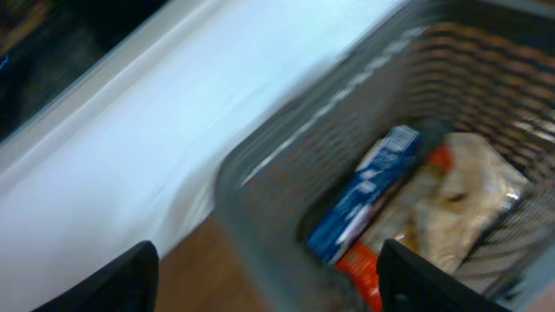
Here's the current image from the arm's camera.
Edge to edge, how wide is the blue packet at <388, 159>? About 5.4 cm.
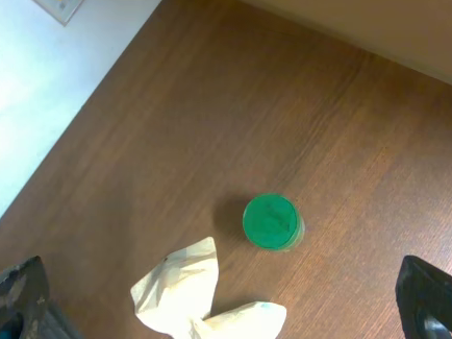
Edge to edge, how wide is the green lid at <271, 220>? About 6.7 cm.
